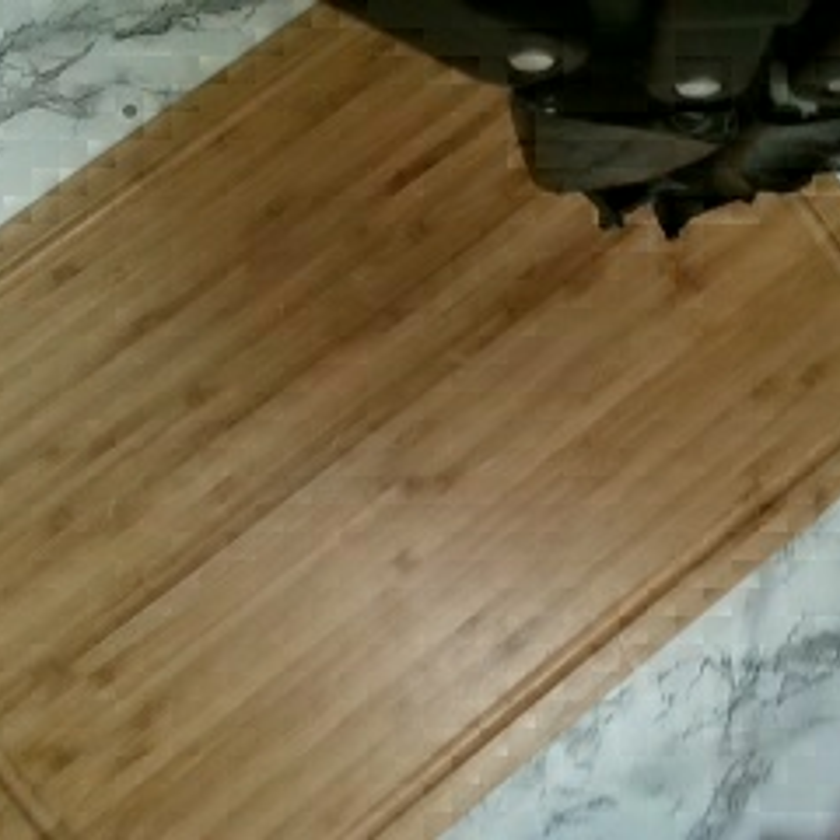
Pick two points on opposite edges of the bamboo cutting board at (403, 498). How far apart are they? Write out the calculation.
True span ~ 29.2 cm
Edge pixels: (144, 135), (565, 724)
Apparent span = sqrt((565 - 144)**2 + (724 - 135)**2) = 724 px
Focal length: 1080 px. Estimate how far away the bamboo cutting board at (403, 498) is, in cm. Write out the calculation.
Distance from the camera = focal length * true span / apparent span = 1080 * 29.2 / 724 = 43.6 cm
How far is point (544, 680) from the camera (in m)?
0.417
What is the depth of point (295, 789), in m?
0.408
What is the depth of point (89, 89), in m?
0.468
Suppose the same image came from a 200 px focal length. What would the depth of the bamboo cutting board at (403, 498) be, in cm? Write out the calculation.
Distance from the camera = focal length * true span / apparent span = 200 * 29.2 / 724 = 8.1 cm
